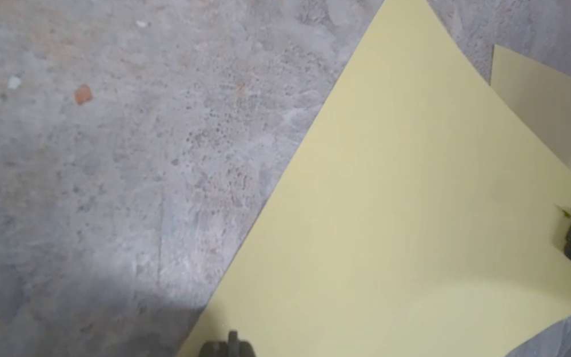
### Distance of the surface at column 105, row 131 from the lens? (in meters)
0.070

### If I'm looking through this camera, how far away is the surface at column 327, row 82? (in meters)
0.110

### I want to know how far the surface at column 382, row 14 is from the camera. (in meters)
0.123

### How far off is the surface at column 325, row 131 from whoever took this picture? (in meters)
0.112

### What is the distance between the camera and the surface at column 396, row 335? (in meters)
0.148

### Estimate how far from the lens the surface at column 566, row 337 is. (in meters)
0.296

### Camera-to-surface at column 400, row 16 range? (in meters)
0.130

